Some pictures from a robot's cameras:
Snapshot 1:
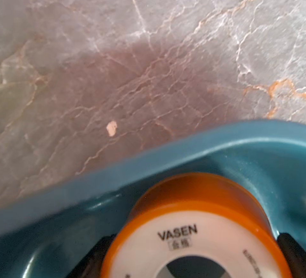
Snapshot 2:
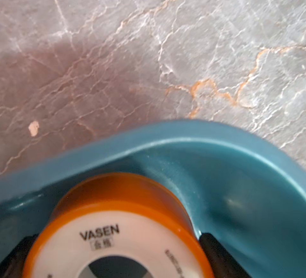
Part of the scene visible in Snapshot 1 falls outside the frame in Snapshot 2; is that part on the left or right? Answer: Left
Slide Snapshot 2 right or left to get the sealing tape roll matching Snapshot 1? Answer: Right
